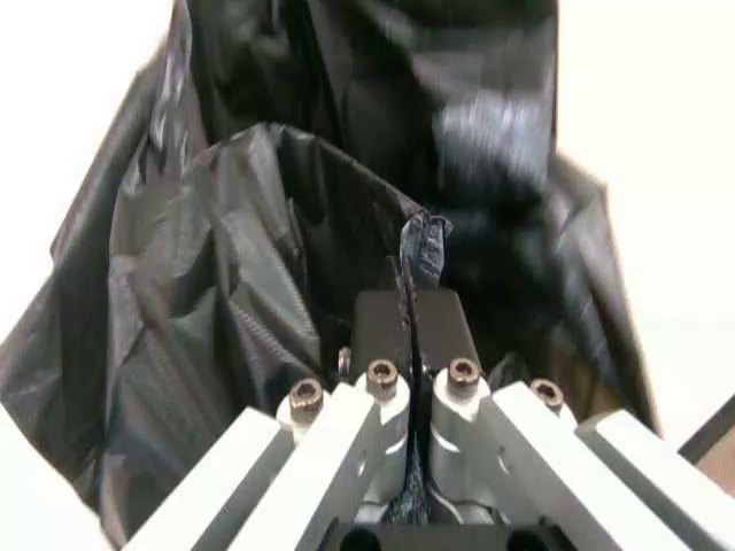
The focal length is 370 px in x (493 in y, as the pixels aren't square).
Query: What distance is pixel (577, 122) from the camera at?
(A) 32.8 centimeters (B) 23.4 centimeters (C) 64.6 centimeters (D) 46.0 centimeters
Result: (A)
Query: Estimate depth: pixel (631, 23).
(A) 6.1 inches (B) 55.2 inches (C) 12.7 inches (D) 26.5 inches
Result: (C)
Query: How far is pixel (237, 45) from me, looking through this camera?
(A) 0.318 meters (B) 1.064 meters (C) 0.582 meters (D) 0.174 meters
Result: (D)
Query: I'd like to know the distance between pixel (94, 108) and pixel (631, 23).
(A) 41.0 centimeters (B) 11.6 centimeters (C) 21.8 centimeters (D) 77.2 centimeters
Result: (A)
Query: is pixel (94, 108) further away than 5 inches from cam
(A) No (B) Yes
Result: (B)
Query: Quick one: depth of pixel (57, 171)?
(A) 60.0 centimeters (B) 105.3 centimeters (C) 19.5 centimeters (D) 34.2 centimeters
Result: (C)
